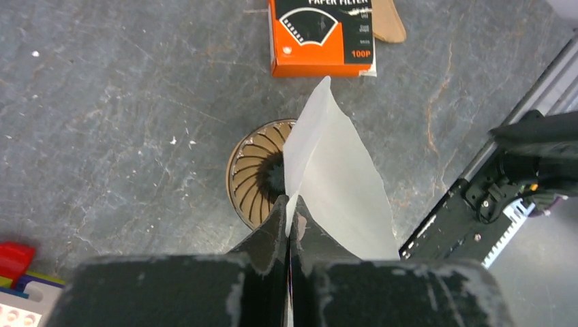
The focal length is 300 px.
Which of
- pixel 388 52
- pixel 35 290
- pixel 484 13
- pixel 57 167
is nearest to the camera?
pixel 35 290

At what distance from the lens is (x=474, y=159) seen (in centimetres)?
47.5

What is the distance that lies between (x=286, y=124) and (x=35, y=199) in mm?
337

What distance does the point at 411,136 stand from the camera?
17.96 inches

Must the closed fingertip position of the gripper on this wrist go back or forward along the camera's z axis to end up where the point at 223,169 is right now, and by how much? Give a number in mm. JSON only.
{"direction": "forward", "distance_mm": 260}

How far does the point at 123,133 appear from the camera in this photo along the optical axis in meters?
0.390

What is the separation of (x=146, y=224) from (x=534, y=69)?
66.0 cm

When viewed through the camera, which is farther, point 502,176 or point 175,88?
point 502,176

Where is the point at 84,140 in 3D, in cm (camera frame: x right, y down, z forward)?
(-27.3, -3.1, 38.2)

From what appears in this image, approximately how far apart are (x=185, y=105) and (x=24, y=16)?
22.5cm

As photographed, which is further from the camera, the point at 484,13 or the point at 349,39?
the point at 484,13

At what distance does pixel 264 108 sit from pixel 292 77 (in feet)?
0.206

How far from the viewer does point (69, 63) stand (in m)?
0.382

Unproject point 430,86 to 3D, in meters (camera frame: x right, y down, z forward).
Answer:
(0.216, -0.124, 0.464)

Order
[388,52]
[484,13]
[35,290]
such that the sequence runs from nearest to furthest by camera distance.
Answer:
1. [35,290]
2. [388,52]
3. [484,13]

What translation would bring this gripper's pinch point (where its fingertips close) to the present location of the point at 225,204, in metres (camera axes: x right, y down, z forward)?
(-0.092, 0.036, 0.259)

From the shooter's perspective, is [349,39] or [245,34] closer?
[349,39]

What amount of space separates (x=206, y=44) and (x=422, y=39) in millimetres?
332

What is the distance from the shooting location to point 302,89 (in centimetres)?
43.1

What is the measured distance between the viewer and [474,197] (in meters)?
0.464

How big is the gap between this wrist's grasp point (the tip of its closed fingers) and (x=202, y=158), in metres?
0.286

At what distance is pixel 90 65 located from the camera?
38.6 cm

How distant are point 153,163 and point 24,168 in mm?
155

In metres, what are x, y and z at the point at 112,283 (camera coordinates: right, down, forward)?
(-0.020, 0.013, 0.032)

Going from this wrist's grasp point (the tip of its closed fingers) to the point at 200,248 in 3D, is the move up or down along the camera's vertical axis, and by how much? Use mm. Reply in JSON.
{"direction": "down", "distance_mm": 96}

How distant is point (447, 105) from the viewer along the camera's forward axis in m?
0.468

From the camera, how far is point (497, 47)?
0.486 metres
